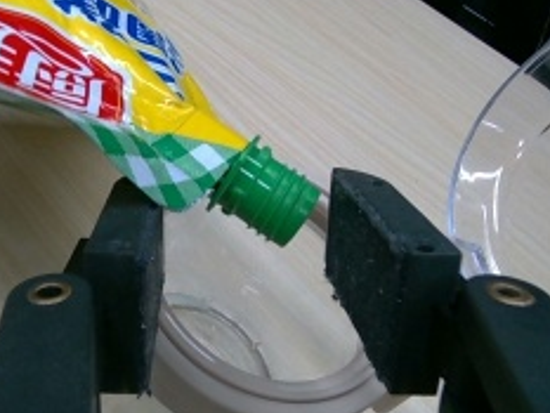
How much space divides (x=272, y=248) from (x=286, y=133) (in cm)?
9.2

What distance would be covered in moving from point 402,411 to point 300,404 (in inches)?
5.32

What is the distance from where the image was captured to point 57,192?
230 millimetres

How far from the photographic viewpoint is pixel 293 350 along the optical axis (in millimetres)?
228

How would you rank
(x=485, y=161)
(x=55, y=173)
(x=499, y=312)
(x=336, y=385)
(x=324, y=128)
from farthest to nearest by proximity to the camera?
(x=324, y=128) → (x=55, y=173) → (x=485, y=161) → (x=336, y=385) → (x=499, y=312)

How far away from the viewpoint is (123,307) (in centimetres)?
7.2

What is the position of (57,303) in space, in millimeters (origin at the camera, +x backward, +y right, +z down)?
(-64, -28, 13)

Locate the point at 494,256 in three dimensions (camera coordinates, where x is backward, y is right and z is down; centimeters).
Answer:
(-14.1, 5.5, 1.2)

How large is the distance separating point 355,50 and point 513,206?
1.007 ft

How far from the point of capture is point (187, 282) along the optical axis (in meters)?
0.228

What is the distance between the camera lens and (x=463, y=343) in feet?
0.247

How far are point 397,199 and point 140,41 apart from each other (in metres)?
0.074

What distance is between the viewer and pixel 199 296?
0.226 m

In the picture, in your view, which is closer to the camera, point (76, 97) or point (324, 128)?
point (76, 97)

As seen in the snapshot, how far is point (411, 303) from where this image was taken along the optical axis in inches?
3.08

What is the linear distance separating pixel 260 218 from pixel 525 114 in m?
0.078

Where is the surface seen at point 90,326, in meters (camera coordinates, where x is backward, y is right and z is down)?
(-0.061, -0.023, 0.015)

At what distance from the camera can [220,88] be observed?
12.82 inches

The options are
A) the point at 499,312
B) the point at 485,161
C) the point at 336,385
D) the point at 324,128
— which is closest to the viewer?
the point at 499,312

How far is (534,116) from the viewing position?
14.2cm

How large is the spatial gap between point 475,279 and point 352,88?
32.4 cm

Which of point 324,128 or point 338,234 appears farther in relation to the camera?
point 324,128

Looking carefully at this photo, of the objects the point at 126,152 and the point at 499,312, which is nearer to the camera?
the point at 499,312
